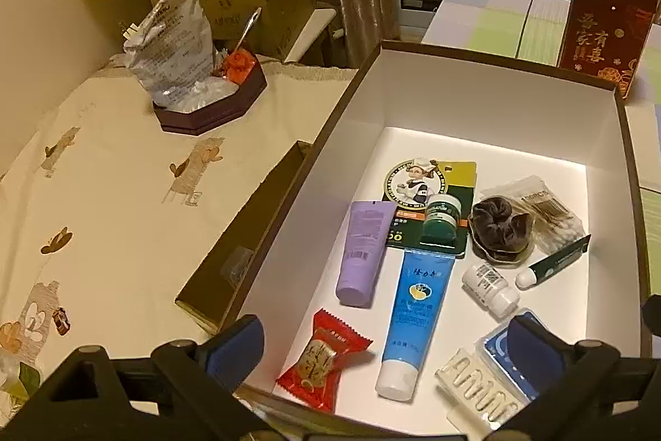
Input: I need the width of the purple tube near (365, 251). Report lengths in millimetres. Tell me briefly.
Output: Width-wise, the purple tube near (365, 251) comes in at 35 millimetres.
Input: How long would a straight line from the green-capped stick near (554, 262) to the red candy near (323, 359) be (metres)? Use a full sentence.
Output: distance from the green-capped stick near (554, 262) to the red candy near (323, 359) is roughly 0.217 metres
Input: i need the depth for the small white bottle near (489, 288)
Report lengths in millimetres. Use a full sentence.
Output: Looking through the camera, the small white bottle near (489, 288) is about 336 millimetres away.
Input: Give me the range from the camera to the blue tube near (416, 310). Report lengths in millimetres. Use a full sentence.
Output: The blue tube near (416, 310) appears at a camera distance of 334 millimetres.
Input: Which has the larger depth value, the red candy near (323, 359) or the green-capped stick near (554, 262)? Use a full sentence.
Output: Comparing how far the red candy near (323, 359) and the green-capped stick near (554, 262) are from the camera, the farther is the green-capped stick.
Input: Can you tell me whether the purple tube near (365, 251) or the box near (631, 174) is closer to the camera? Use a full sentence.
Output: Between the purple tube near (365, 251) and the box near (631, 174), the lens is nearest to the box.
